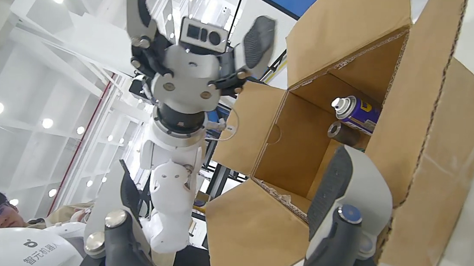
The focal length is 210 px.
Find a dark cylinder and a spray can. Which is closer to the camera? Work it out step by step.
Dark cylinder: pixel (340, 134), depth: about 42.2 cm
Spray can: pixel (351, 109), depth: about 34.0 cm
Depths: 34.0 < 42.2
Closer: spray can
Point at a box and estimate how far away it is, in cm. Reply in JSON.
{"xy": [441, 118], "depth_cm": 21.4}
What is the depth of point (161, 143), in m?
0.291
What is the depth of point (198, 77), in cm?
22.0
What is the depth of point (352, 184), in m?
0.078
